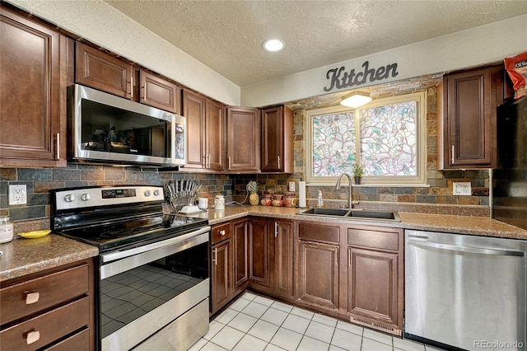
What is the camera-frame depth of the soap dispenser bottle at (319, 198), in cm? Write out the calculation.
Edge pixels: (320, 189), (320, 207)
Real size across the line of sight: about 21.2 cm
Size in pixels = 207 - 189 = 18 px
Focal length: about 230 px
Distance = focal length * real size / size in pixels = 230 * 21.2 / 18 = 270.9 cm
